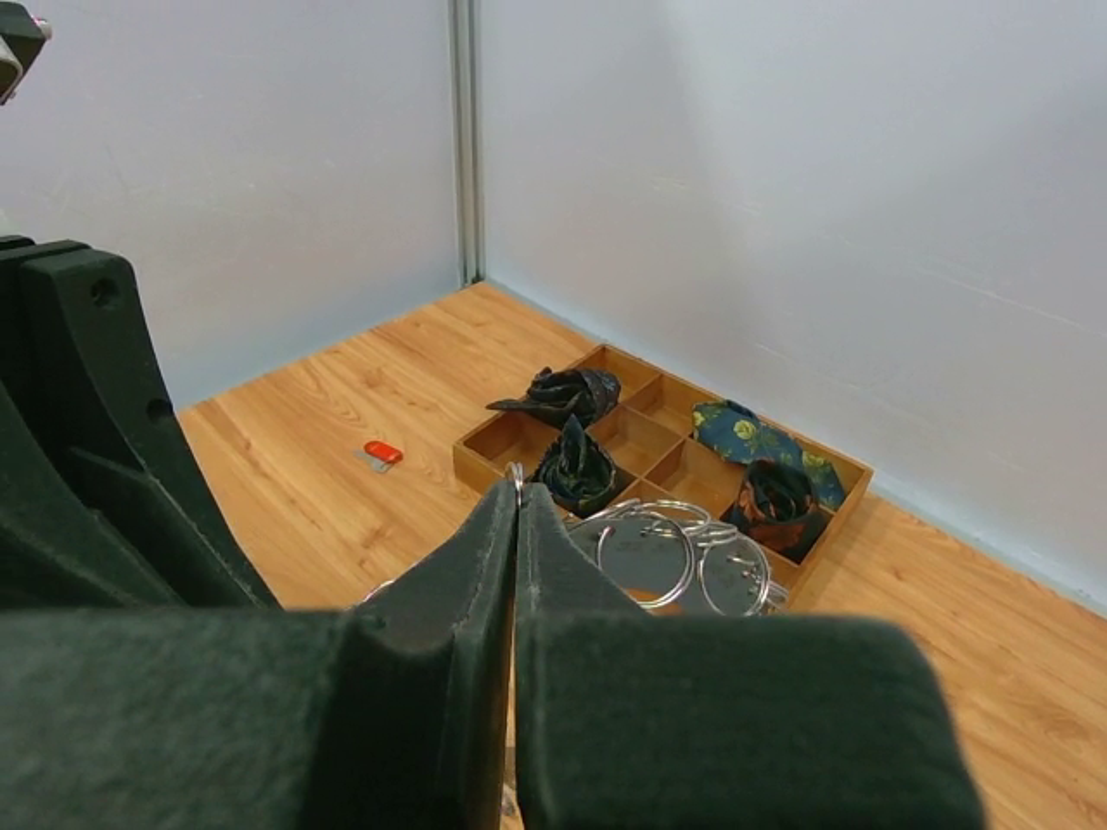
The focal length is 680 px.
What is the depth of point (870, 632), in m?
0.034
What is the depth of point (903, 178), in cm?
60.4
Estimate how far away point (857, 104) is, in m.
0.606
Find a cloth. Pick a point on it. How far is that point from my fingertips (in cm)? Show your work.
Where the fingertips would meet: at (518, 499), depth ≈ 14.9 cm
Cloth: at (729, 427), depth ≈ 69.0 cm
Forward = object depth - fingertip depth = 69.0 - 14.9 = 54.1 cm
Right of the fingertips ≈ 19.2 cm
Down from the fingertips ≈ -0.2 cm
Straight-line distance = sqrt(forward^2 + right^2 + down^2) = sqrt(54.1^2 + 19.2^2 + (-0.2)^2) = 57.4 cm
